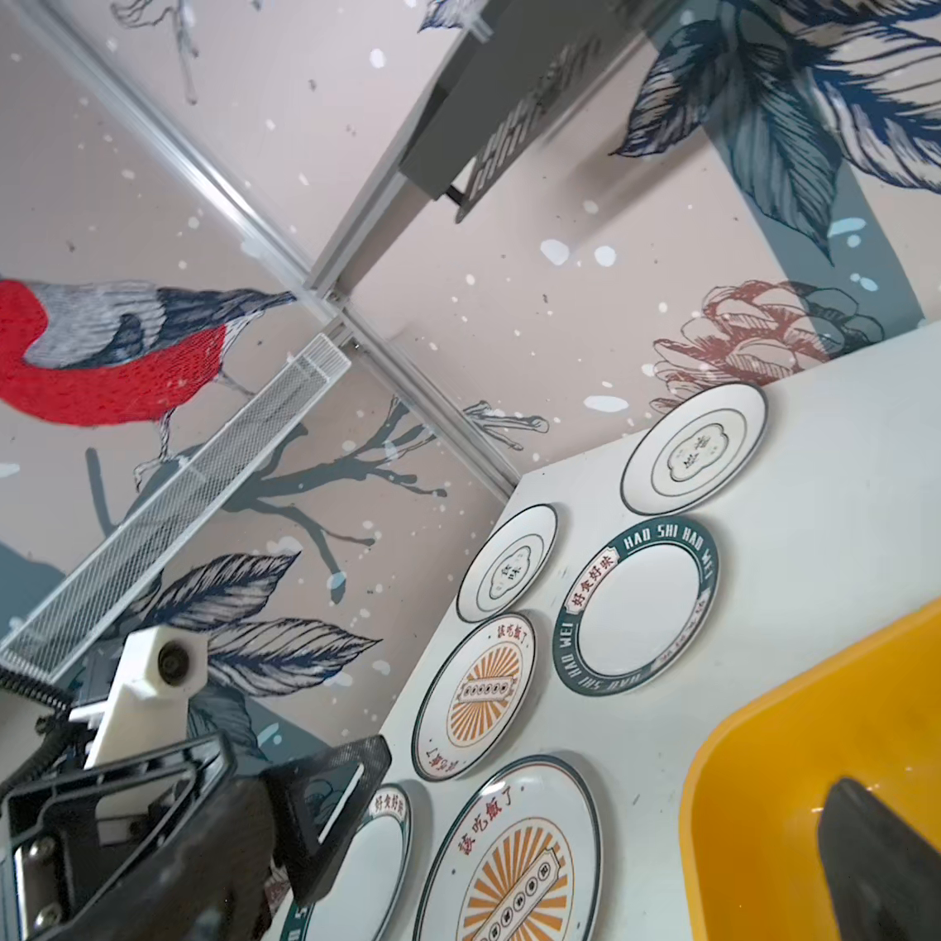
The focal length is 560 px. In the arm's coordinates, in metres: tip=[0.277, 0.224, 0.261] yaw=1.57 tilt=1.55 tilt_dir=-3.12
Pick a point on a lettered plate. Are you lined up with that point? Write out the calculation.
Lettered plate: pixel (513, 880)
Going straight down, the gripper lands: below the image
Offset right in the image: about -0.247 m
Offset up in the image: about 0.175 m
Image right, in the arm's axes = (cos(yaw), sin(yaw)) = (cos(1.57), sin(1.57)) = (0.001, 1.000)
Image up, in the arm's axes = (-sin(yaw), cos(yaw)) = (-1.000, 0.001)
Move = offset right * image right + offset up * image up = -0.247 * (0.001, 1.000) + 0.175 * (-1.000, 0.001) = (-0.175, -0.247) m
Target = tip + move = (0.277, 0.224) + (-0.175, -0.247) = (0.102, -0.023) m
Distance to move = sqrt((-0.175)^2 + (-0.247)^2) = 0.303 m
Lined up (within 0.02 m)? 0.303 >= 0.02, so no
